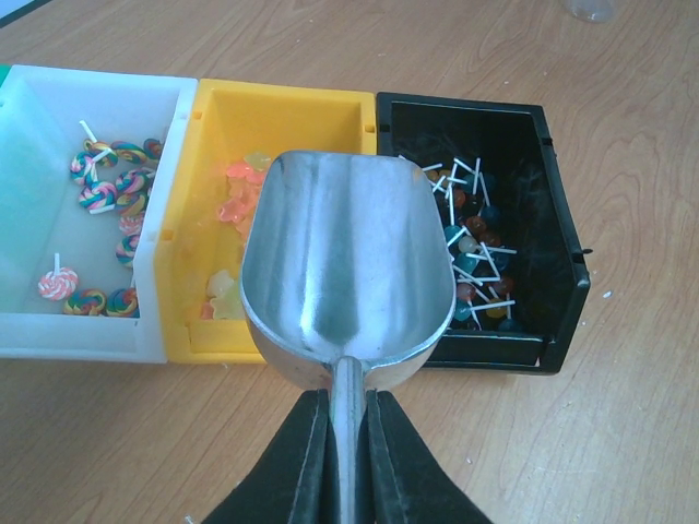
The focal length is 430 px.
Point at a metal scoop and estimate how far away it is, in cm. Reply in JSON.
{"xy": [347, 277], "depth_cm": 11.6}
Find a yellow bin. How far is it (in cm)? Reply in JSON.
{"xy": [241, 119], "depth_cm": 29.8}
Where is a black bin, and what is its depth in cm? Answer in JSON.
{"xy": [428, 130], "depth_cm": 31.3}
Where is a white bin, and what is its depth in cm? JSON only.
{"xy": [45, 100], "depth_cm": 29.3}
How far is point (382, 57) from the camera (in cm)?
42.8
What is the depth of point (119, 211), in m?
0.318
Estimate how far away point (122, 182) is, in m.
0.323
